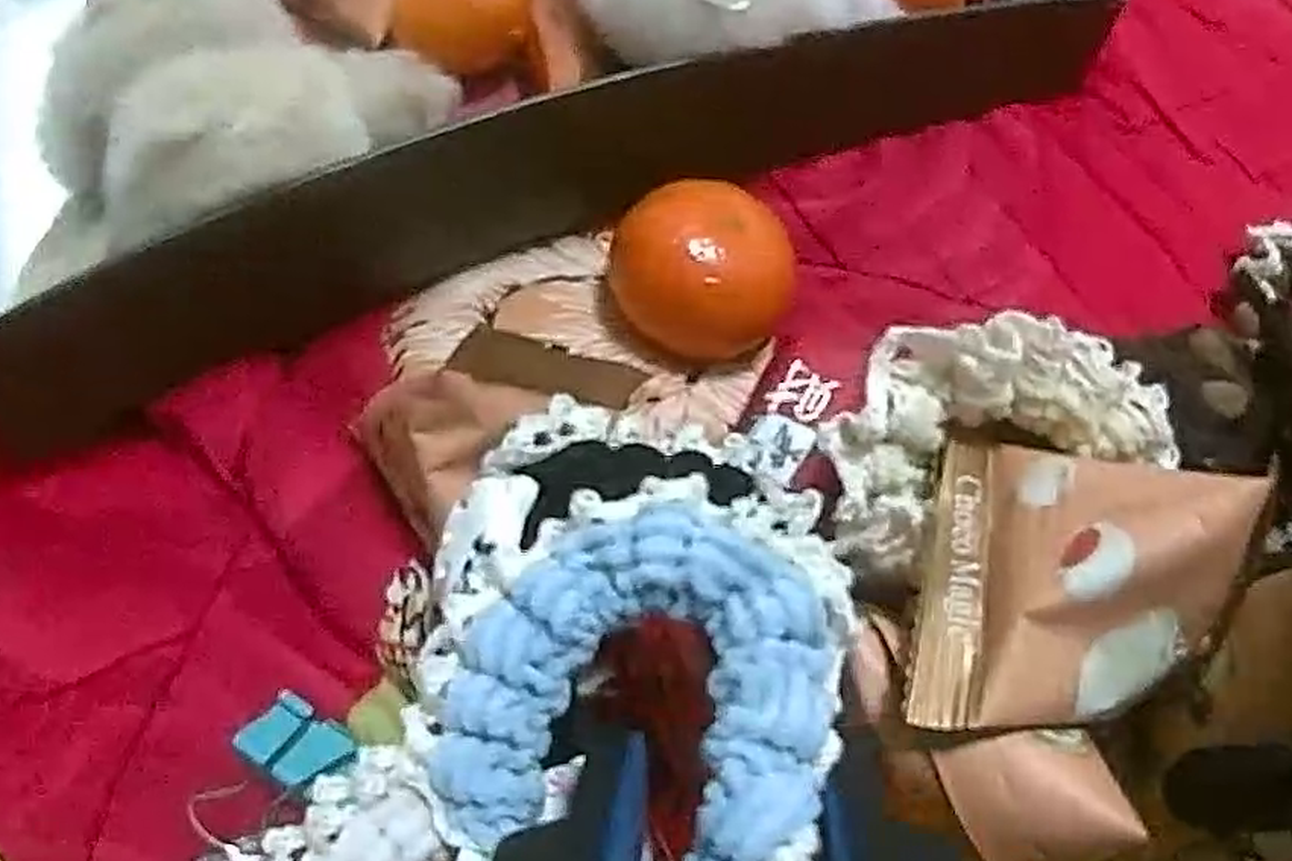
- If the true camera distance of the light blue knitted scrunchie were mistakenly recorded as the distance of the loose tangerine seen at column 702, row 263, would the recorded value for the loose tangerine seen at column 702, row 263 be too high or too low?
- too low
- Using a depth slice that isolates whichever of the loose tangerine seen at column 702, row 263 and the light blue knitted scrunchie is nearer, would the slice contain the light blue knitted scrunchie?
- yes
